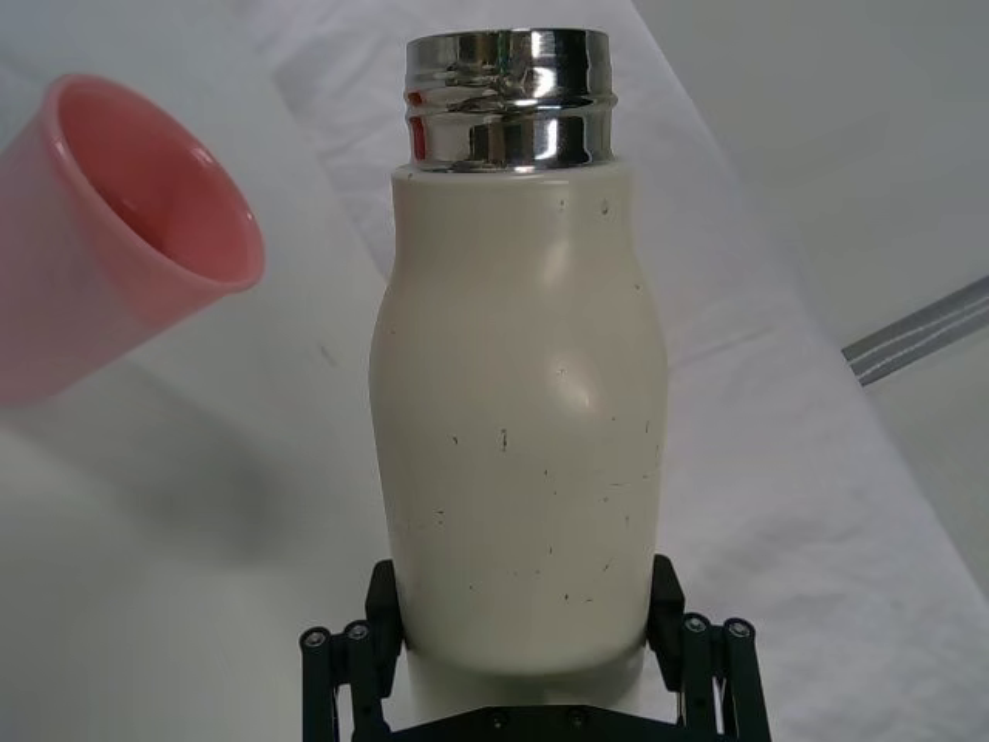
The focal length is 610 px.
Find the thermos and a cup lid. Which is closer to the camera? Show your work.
Thermos: pixel (526, 435), depth ≈ 11.3 cm
Cup lid: pixel (116, 232), depth ≈ 13.9 cm
Compare the depths: 11.3 < 13.9
Closer to the camera: thermos
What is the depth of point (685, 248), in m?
0.537
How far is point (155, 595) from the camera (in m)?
0.197
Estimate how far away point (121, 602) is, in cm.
18.6
